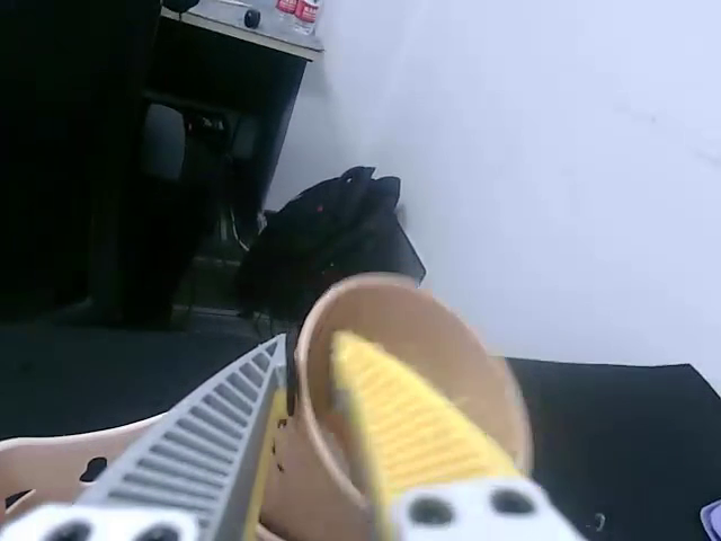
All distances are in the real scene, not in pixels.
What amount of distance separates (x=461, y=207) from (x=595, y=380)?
718mm

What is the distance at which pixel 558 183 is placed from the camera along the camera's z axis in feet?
3.27

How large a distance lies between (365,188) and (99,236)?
91.8 centimetres

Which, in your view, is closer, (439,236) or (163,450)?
(163,450)

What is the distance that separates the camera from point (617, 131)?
0.89 meters

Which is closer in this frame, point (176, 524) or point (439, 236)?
point (176, 524)

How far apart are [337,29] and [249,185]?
683mm

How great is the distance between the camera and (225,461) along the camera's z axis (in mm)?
87

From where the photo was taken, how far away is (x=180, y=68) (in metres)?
1.72

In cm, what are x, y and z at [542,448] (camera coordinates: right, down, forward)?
(18.1, 17.2, 47.6)

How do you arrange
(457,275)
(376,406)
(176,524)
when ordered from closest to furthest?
1. (176,524)
2. (376,406)
3. (457,275)

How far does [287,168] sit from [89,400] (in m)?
1.74

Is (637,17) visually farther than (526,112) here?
No

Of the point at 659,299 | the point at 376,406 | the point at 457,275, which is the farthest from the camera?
the point at 457,275

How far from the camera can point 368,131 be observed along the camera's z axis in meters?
1.67

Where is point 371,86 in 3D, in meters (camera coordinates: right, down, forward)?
(0.080, -0.567, 1.656)

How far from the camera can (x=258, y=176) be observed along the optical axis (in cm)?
206.6

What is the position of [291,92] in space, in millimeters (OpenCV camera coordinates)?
(-202, -619, 1880)

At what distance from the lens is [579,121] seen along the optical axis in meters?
0.96

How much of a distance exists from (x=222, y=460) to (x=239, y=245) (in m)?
1.83

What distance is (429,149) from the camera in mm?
1383

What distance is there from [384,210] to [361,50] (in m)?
0.58

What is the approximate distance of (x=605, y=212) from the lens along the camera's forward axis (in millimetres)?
896
